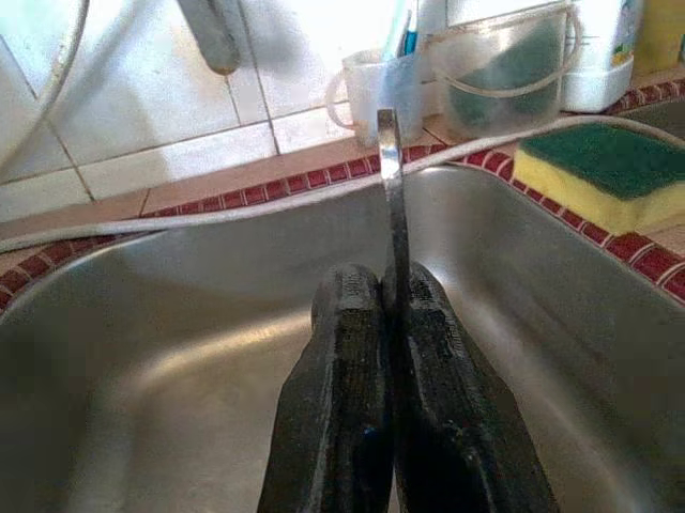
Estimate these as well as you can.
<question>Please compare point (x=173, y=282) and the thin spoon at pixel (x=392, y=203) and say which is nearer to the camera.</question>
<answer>thin spoon at pixel (x=392, y=203)</answer>
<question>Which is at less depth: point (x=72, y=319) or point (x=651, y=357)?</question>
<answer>point (x=651, y=357)</answer>
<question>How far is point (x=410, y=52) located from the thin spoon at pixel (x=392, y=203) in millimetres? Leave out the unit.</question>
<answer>335</answer>
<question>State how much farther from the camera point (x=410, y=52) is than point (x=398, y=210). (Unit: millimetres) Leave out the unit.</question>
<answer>289</answer>
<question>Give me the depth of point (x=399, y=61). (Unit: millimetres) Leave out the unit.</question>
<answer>358</answer>
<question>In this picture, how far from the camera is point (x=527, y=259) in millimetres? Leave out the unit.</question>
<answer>319</answer>
